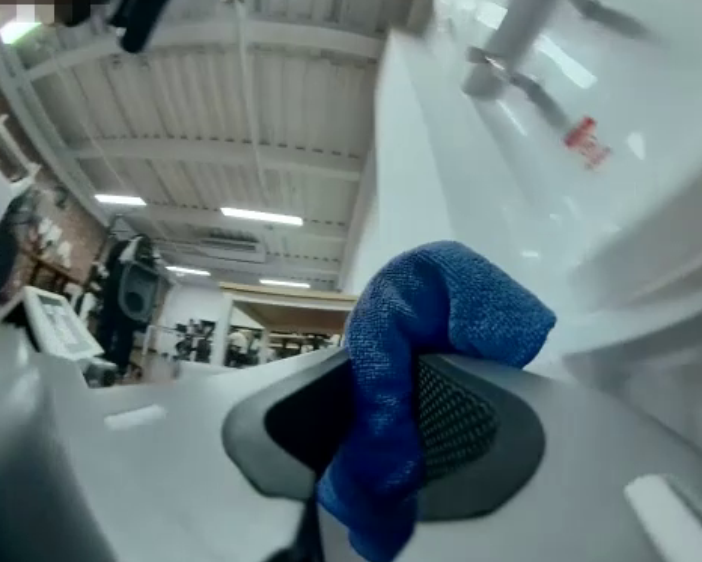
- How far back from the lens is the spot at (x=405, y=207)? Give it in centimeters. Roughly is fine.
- Estimated at 64cm.
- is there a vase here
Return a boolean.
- False
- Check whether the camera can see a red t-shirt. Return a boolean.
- False
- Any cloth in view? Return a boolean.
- True
